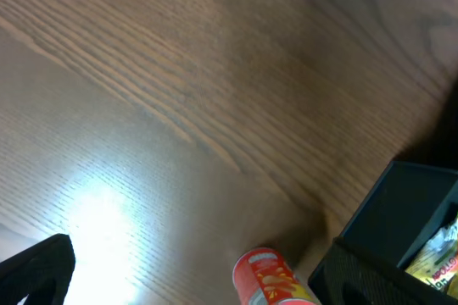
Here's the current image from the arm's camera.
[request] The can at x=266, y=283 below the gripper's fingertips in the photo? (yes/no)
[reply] yes
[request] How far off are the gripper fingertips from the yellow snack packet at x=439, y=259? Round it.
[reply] 37 cm
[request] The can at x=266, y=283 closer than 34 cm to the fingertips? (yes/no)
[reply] yes
